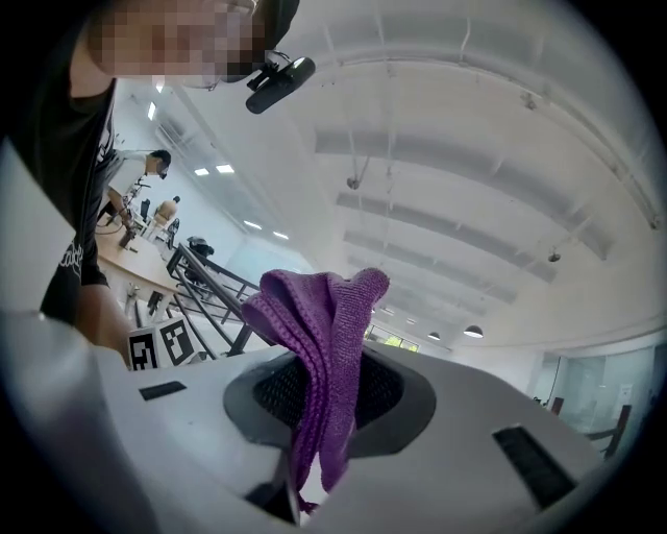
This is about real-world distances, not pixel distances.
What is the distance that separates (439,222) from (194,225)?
339.39 inches

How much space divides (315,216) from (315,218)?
0.203 feet

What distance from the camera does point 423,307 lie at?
6374 mm

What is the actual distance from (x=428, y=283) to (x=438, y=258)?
1.430 m

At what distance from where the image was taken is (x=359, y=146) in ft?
7.341

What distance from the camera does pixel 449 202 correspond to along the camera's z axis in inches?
95.23

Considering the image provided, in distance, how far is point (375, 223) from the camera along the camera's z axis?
4.024 meters

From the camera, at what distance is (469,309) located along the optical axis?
4643 mm

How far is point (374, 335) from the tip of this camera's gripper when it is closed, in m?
7.855

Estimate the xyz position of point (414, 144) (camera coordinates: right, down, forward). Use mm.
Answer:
(1184, -1743, 1822)

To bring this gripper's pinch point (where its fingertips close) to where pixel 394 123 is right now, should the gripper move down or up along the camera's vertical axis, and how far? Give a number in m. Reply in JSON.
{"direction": "up", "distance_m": 1.975}

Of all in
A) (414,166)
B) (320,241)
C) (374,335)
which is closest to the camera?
(414,166)

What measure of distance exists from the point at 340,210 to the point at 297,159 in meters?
1.959

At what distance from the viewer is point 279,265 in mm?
6945

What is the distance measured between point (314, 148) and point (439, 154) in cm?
218.4

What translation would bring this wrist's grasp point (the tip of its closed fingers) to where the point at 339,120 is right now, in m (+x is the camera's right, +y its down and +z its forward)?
(0.094, -2.261, 1.819)

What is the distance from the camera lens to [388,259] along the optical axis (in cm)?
497.9

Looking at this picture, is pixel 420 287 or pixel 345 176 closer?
pixel 345 176

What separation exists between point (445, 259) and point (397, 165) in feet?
9.854

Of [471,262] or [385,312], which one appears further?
[385,312]

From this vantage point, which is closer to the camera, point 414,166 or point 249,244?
point 414,166

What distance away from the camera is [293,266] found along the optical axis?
6.868 metres

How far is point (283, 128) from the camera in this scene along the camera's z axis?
1.976 meters

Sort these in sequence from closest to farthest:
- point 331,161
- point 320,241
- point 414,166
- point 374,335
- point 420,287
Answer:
point 414,166, point 331,161, point 320,241, point 420,287, point 374,335

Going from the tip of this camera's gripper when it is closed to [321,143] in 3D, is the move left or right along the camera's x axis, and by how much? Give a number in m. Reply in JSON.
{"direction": "left", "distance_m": 0.218}

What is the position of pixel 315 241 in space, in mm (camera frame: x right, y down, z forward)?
(-515, -606, 4330)

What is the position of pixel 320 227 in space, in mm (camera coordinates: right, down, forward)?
(-359, -960, 4192)
